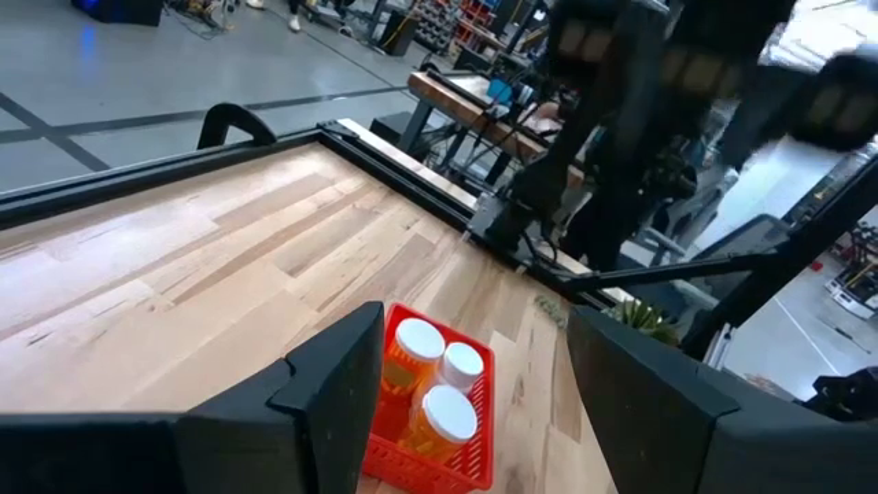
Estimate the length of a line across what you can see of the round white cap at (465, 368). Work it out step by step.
True span ≈ 3.4 cm
Edge pixels: (443, 357), (479, 375)
Span in the image = √((479 − 443)² + (375 − 357)²) = 40 px
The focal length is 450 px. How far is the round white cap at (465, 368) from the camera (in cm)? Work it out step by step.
Distance from the camera = focal length × true span ÷ span in the image = 450 × 3.4 ÷ 40 = 38.2 cm
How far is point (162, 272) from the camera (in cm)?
40.0
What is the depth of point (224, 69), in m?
3.154
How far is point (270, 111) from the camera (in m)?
2.939
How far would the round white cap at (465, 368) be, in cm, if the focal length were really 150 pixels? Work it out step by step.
Distance from the camera = focal length × true span ÷ span in the image = 150 × 3.4 ÷ 40 = 12.8 cm
